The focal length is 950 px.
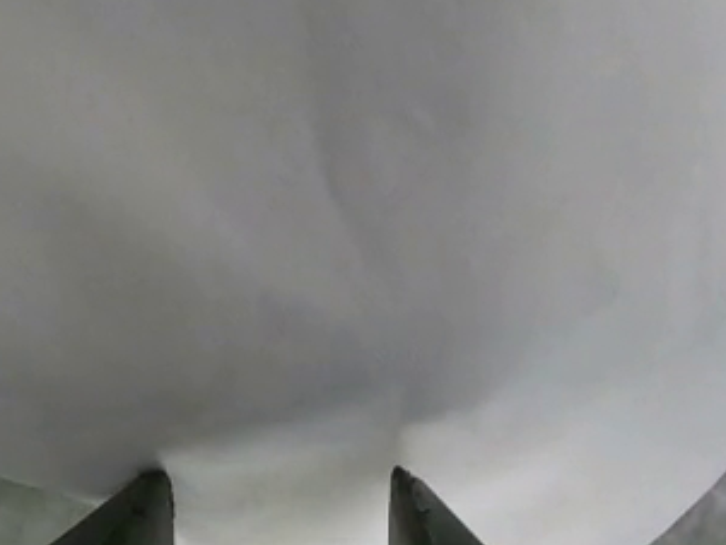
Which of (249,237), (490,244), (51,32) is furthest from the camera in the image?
(490,244)

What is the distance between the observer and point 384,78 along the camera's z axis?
14.2cm

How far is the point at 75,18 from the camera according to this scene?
0.119 meters

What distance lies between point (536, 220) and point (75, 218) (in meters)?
0.080

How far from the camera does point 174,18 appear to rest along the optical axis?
12.4cm

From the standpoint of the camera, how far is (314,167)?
0.142 meters

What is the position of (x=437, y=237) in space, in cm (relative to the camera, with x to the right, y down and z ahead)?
(1.2, -0.5, 15.8)

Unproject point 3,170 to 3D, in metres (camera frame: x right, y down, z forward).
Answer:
(-0.046, -0.013, 0.120)

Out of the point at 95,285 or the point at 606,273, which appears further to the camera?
the point at 606,273

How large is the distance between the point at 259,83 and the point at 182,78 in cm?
1.1

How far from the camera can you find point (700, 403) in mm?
218

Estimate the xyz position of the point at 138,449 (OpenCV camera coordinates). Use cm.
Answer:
(-3.5, 2.8, 14.6)

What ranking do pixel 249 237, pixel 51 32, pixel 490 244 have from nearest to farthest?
pixel 51 32, pixel 249 237, pixel 490 244

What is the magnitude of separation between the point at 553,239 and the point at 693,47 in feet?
0.134

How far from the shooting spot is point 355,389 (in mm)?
159

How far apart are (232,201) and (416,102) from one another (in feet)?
0.106

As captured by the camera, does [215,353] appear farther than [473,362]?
No

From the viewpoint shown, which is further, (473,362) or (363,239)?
(473,362)

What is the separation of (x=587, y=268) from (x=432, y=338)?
0.035 metres

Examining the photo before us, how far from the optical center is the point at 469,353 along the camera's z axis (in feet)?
0.564

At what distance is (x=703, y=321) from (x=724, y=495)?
0.071 meters

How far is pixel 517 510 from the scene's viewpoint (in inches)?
7.85

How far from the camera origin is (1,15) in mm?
115
